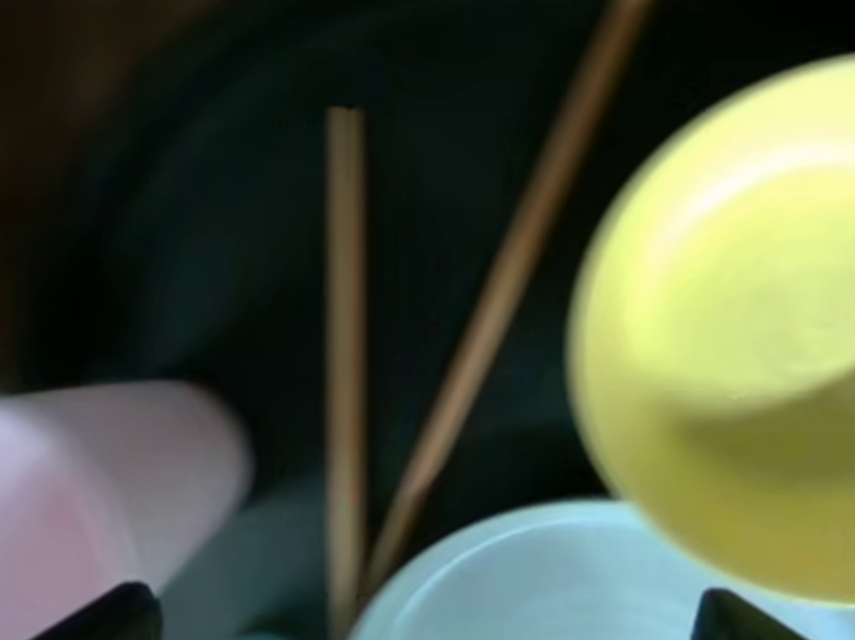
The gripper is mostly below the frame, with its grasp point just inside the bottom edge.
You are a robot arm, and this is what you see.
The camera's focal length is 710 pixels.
Q1. Is the black tray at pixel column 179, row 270 on the gripper's line, within 3.8 cm? Yes or no?
A1. No

Q2. Is the yellow bowl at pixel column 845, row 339 on the gripper's line, within 5 cm? Yes or no?
A2. No

Q3. To get my fingers lined up with the pink cup, which way and how far do I move sideways? Reply in plain English.
A3. Measured sideways from the fingers, the position of the pink cup is 9.5 cm to the left.

Q4. How far in the gripper's pointing direction does the pink cup lie beyond the fingertips? Reply in plain English.
A4. To be level with the pink cup, the gripper must still advance 7.7 cm.

Q5. Project the fingertip-to-yellow bowl vector onto the approach axis: how long is it? Reply in plain English.
A5. The fingertips would draw level with the yellow bowl after a forward move of 10.4 cm.

